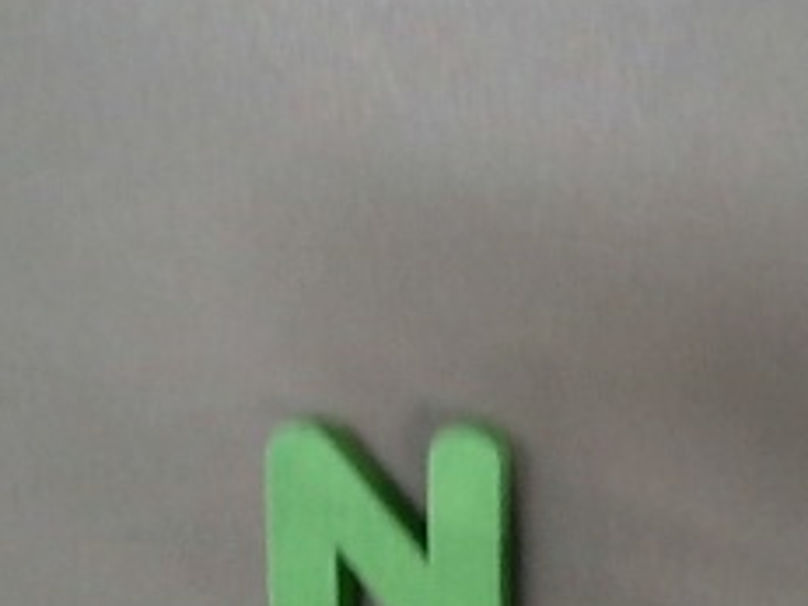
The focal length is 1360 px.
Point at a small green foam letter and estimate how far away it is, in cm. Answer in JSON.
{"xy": [344, 530], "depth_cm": 16.5}
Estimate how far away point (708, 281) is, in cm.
16.1
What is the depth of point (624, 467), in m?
0.165
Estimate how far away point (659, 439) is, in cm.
16.4
